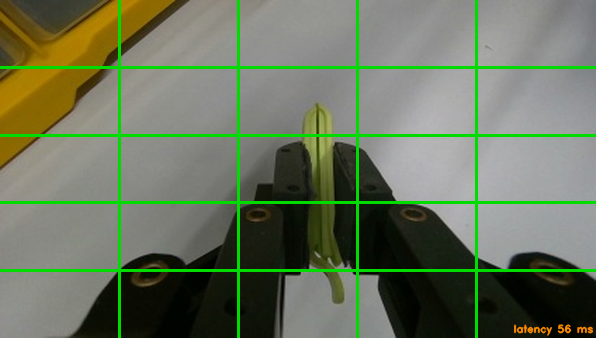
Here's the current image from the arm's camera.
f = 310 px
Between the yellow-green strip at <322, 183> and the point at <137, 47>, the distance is 15.0 centimeters.
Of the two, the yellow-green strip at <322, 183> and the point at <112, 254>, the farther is the point at <112, 254>.
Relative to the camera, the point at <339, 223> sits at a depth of 9.1 centimeters.
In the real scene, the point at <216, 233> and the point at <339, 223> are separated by 7.6 centimeters, point to point.
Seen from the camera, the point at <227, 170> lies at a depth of 15.5 centimeters.
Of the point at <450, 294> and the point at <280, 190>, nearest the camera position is the point at <450, 294>.
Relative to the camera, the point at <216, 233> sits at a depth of 14.5 centimeters.
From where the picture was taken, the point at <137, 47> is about 17.7 centimeters away.
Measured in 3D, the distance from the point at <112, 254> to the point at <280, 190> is 10.7 centimeters.
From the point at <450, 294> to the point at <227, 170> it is 12.4 centimeters.
